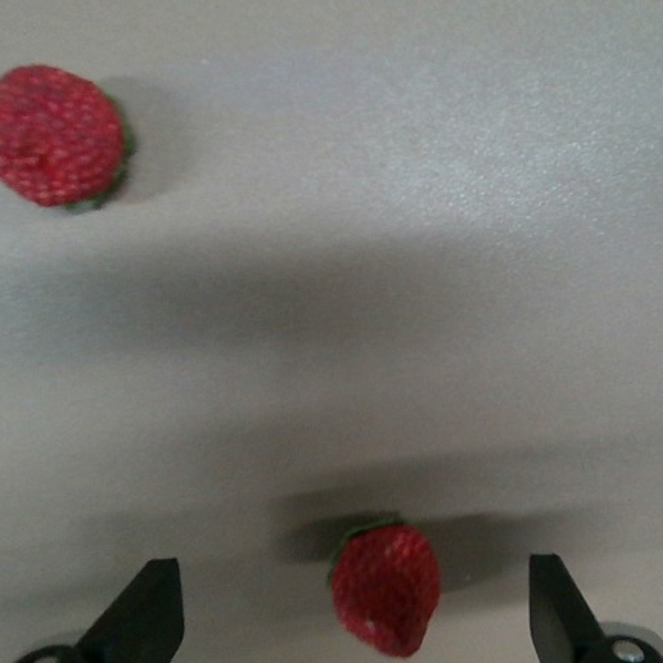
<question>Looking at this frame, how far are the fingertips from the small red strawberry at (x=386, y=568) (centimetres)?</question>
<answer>The gap is 1.1 cm.</answer>
